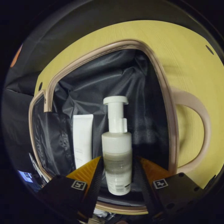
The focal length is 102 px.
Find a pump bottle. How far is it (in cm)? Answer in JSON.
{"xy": [117, 155], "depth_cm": 10.7}
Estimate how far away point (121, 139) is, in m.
0.107
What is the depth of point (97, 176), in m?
0.087
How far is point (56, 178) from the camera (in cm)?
6.2
